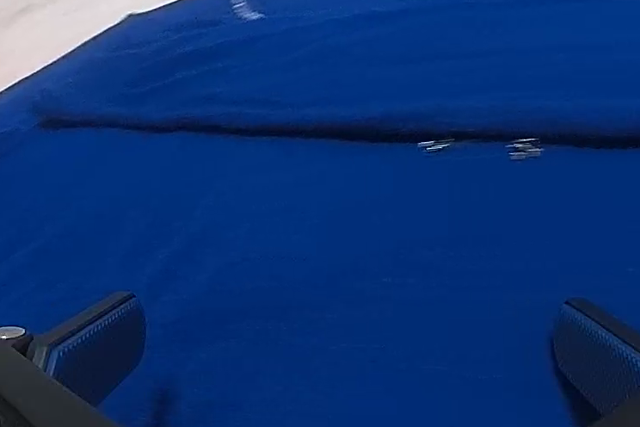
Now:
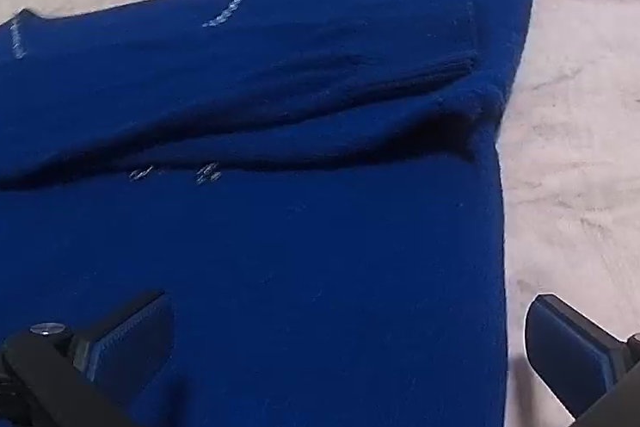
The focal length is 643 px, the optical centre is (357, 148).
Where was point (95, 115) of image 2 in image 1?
[369, 78]
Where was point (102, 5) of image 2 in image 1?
out of view
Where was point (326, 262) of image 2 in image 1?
out of view
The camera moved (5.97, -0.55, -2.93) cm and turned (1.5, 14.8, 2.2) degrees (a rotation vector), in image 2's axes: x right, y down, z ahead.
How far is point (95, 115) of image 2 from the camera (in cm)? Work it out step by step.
Match in image 1: (369, 78)
Lens distortion: too large to triangulate
Estimated depth ≈ 28.3 cm
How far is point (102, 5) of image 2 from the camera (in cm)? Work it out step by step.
Match in image 1: out of view, so can't triangulate
Estimated depth ≈ 43.1 cm
